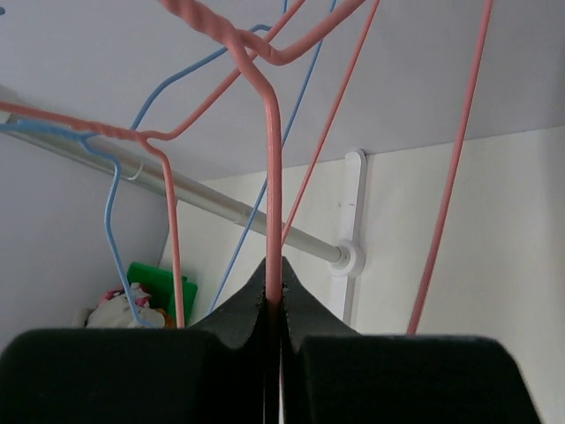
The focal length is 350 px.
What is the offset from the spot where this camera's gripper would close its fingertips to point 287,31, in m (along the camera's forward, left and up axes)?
(0.204, -0.009, 0.209)

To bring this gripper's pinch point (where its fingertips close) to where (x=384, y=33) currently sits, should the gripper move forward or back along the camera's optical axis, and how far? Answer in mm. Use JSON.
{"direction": "forward", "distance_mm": 186}

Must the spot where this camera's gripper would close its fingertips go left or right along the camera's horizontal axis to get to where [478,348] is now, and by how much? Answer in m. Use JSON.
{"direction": "right", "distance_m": 0.023}

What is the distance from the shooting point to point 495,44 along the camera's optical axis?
1.059ft

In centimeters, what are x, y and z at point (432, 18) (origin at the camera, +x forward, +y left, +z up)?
(30.9, -13.5, 17.7)

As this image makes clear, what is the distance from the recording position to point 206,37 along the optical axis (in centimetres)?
38.8

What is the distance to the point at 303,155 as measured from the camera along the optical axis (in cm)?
64.3

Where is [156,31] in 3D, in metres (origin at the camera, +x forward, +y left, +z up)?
(0.394, 0.144, 0.211)

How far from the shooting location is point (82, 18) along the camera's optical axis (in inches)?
15.49

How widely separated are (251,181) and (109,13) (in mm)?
434

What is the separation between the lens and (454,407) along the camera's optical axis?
1.18 inches

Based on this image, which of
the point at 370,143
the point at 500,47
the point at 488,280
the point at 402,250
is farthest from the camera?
the point at 370,143

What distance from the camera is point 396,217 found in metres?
0.517

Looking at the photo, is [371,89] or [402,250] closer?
[371,89]

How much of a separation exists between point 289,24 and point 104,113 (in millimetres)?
431

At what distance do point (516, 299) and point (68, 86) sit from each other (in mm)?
703

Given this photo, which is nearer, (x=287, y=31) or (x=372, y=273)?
(x=287, y=31)

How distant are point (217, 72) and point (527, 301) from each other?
1.515ft

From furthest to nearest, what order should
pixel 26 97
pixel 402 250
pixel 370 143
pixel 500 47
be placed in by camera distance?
1. pixel 26 97
2. pixel 370 143
3. pixel 402 250
4. pixel 500 47

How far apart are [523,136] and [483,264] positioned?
0.174 metres

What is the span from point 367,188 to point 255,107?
22.0 cm

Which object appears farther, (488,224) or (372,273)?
(372,273)

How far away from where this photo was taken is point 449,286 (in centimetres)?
44.0

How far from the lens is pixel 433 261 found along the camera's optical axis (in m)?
0.452

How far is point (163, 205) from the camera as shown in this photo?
1023 mm

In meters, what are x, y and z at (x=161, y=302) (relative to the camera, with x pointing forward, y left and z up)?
(0.833, 0.293, -0.211)

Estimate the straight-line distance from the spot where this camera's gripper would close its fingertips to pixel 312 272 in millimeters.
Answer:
447
